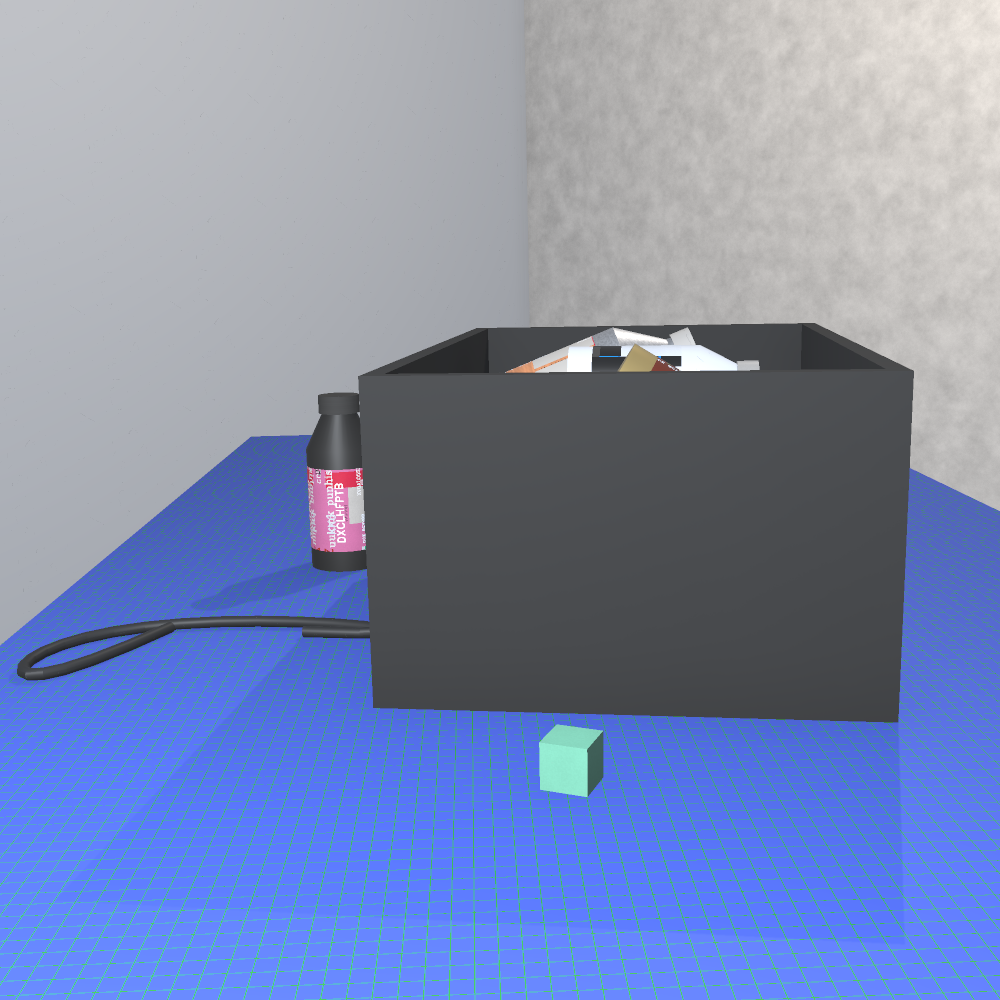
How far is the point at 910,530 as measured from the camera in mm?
984

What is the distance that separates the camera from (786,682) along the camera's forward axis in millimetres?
591

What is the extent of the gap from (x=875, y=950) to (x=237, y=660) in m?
0.41

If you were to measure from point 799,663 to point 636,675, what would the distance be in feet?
0.26

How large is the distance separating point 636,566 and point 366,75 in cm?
323.9

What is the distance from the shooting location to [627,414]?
57.6cm

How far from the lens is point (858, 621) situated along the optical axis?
0.58m

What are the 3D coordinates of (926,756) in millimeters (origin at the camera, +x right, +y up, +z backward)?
(192, -116, -548)

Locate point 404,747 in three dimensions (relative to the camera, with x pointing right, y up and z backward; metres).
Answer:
(-0.045, -0.116, -0.572)

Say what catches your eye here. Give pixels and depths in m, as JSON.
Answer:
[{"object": "block", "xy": [571, 760], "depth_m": 0.515}]

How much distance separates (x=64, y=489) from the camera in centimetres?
310.1

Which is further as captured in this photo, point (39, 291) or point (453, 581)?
point (39, 291)

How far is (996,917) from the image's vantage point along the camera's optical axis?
1.365 ft

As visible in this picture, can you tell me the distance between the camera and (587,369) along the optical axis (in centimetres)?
74.9

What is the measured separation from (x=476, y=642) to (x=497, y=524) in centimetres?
6.2

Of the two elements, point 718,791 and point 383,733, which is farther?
point 383,733

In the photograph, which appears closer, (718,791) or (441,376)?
(718,791)

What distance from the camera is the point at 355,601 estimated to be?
817 millimetres
